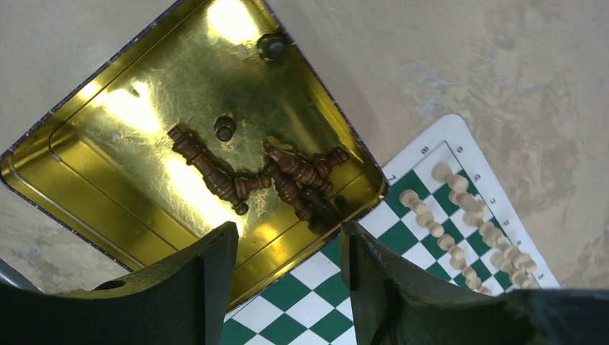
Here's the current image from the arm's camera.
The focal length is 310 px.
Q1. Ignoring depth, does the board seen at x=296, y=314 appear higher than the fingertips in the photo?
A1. no

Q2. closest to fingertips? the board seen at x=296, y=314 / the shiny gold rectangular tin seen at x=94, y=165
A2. shiny gold rectangular tin

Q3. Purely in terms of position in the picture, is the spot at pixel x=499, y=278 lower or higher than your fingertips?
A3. lower

